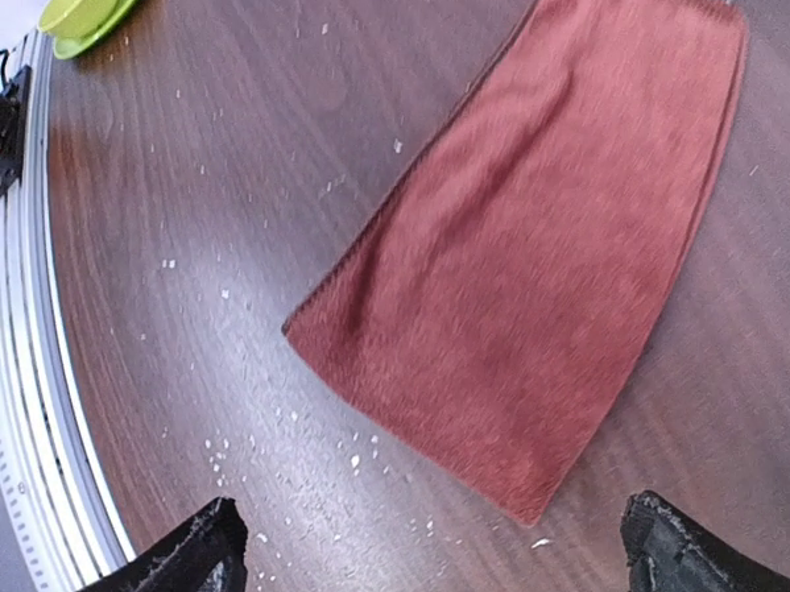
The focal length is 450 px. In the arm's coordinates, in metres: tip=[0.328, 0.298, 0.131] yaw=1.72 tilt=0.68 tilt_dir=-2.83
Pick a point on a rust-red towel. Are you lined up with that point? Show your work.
Rust-red towel: at (484, 318)
Spot straight below the gripper: (465, 466)
Gap right in the image ≈ 0.011 m
Gap up in the image ≈ 0.067 m
Image right, in the arm's axes = (cos(yaw), sin(yaw)) = (cos(1.72), sin(1.72)) = (-0.149, 0.989)
Image up, in the arm's axes = (-sin(yaw), cos(yaw)) = (-0.989, -0.149)
Move = gap right × image right + gap up × image up = 0.011 × (-0.149, 0.989) + 0.067 × (-0.989, -0.149) = (-0.068, 0.001) m
New position = tip + move = (0.328, 0.298) + (-0.068, 0.001) = (0.260, 0.299) m
Distance to move = √((-0.068)² + 0.001²) = 0.068 m
Lined up (within 0.02 m)? 0.068 ≥ 0.02, so no
